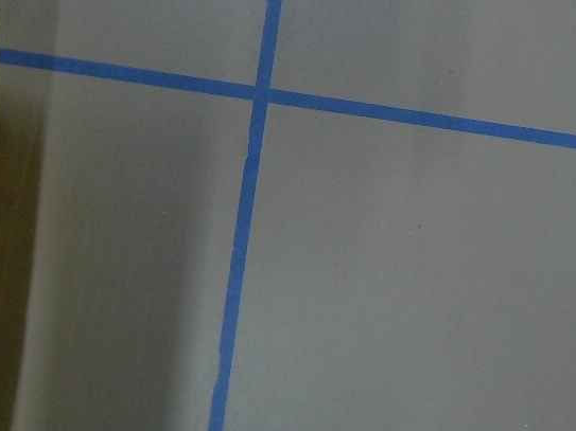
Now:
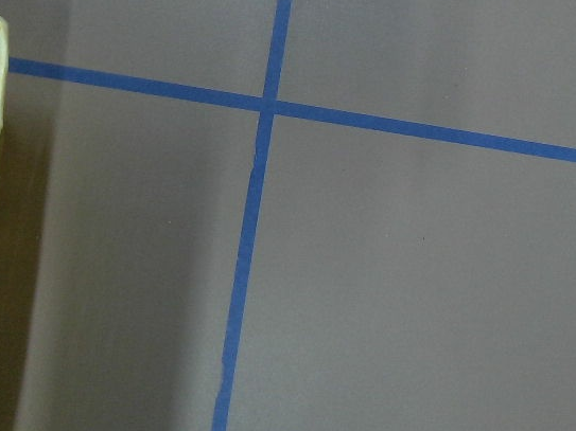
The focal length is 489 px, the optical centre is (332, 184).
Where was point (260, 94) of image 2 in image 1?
[253, 83]
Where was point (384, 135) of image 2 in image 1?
[379, 122]
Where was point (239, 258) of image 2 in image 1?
[234, 248]
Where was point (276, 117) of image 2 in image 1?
[269, 105]
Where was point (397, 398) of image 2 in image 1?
[394, 386]
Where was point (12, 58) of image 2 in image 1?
[0, 49]
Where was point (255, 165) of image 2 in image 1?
[249, 154]
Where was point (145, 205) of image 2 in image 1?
[139, 196]
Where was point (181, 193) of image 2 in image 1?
[175, 183]
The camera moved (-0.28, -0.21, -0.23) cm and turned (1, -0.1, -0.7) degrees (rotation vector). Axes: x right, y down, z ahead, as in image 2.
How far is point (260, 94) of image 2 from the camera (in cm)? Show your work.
Same point in image 1: (253, 83)
Lens distortion: small
Without the rotation = (253, 83) rotated by (-1, 0.1, 0.7) degrees = (255, 91)
Shift in x = 255 - 260 = -5 px, too small to triangulate
Depth by eye ≈ 34.8 cm
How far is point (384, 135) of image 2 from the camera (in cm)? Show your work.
Same point in image 1: (379, 122)
Lens distortion: small
Without the rotation = (379, 122) rotated by (-1, 0.1, 0.7) degrees = (380, 131)
Shift in x = 380 - 384 = -4 px, too small to triangulate
Depth by eye ≈ 35.8 cm
